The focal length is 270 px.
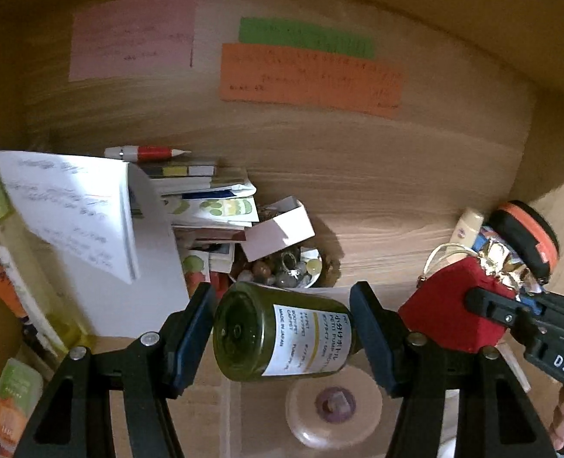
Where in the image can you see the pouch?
(453, 310)

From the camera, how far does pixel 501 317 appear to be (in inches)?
4.80

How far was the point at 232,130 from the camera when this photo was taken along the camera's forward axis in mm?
264

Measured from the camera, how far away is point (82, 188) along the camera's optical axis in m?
0.10

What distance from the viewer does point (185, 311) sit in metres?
0.09

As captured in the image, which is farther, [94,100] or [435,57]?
[435,57]

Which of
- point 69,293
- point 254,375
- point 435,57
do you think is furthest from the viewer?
point 435,57

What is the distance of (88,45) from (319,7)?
0.25m

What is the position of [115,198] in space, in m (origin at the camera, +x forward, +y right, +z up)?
(0.104, -0.077, 0.013)

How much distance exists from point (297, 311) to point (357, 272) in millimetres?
291

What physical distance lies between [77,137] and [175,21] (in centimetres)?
16.9

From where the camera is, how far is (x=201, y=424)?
0.18 metres

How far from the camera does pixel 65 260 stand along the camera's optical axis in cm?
17.6

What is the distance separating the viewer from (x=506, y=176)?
0.35 metres

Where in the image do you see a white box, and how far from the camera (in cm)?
(280,226), 25.5 cm

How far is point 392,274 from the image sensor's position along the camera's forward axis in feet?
1.21

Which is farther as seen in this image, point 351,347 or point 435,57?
point 435,57

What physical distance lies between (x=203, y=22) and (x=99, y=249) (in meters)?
0.23

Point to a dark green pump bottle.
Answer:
[280, 334]

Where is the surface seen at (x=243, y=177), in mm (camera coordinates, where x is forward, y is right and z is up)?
(264, -39, 52)

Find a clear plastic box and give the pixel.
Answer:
[241,448]

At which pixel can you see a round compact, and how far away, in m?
(332, 414), 0.146 m
